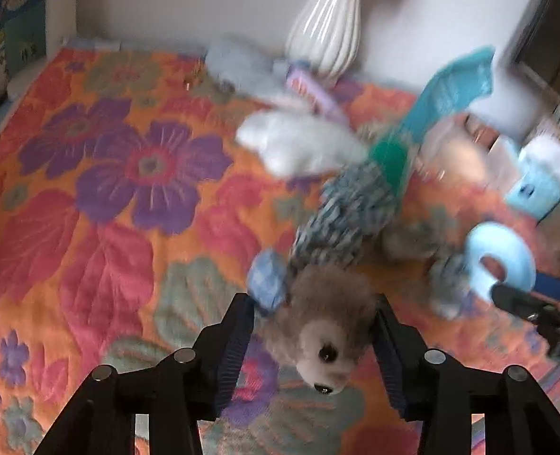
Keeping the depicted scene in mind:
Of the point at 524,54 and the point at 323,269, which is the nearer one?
the point at 323,269

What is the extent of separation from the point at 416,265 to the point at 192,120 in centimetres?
21.5

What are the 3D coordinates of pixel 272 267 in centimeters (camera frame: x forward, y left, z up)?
(11.2, 0.3, -1.5)

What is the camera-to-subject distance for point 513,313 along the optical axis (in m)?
0.146

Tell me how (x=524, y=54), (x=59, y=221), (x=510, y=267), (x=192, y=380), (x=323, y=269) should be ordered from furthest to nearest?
1. (x=524, y=54)
2. (x=510, y=267)
3. (x=59, y=221)
4. (x=323, y=269)
5. (x=192, y=380)

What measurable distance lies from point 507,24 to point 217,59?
0.578m

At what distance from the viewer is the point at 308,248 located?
114 millimetres

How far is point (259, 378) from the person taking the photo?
12.4 centimetres

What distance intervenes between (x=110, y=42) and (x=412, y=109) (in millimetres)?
376

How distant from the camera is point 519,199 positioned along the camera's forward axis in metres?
0.268

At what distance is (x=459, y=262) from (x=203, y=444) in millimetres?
191

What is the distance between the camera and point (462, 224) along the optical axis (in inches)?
9.14

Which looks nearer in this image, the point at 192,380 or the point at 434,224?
the point at 192,380

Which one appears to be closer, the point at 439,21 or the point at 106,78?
the point at 106,78

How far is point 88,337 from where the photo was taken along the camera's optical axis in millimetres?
113

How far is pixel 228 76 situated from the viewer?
0.787 feet

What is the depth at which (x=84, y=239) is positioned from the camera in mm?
144

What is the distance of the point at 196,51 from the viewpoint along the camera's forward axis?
325 millimetres

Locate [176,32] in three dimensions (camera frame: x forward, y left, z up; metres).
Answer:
(0.351, 0.165, 0.293)

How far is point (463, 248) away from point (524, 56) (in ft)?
1.448

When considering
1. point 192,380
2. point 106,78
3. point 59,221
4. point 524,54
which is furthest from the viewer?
point 524,54

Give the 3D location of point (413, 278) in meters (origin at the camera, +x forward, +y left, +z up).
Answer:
(0.180, -0.089, -0.035)

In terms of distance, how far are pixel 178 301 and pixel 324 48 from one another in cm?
29.9
